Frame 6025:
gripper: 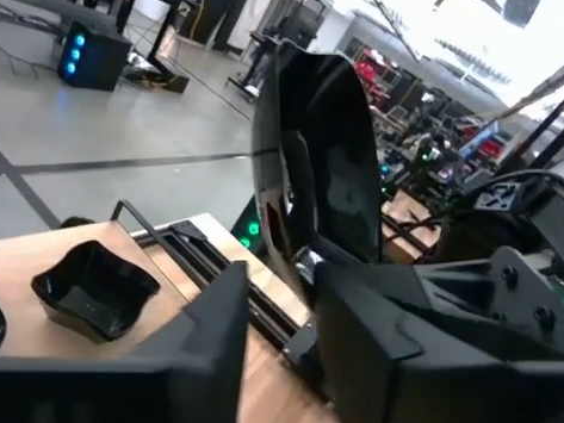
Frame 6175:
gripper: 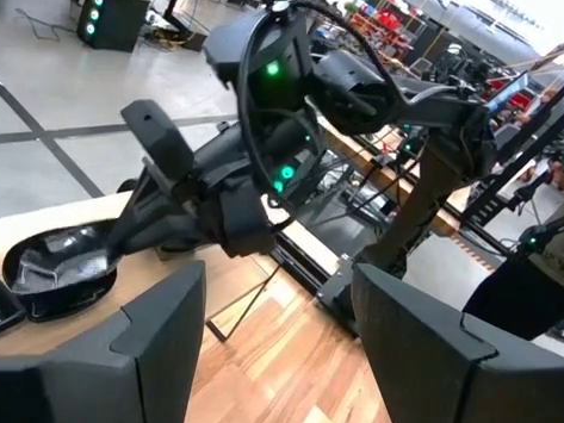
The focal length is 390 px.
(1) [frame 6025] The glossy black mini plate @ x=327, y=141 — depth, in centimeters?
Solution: 14 centimetres
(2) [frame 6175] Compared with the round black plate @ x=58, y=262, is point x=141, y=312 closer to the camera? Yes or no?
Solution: yes
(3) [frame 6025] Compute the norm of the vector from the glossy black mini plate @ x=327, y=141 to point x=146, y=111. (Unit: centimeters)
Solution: 375 centimetres
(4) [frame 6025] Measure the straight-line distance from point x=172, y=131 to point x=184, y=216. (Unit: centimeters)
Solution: 132 centimetres
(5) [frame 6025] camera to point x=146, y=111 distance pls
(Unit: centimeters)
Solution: 353 centimetres
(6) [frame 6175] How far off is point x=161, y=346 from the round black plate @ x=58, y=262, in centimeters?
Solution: 33 centimetres
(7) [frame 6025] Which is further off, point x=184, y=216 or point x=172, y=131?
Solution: point x=172, y=131
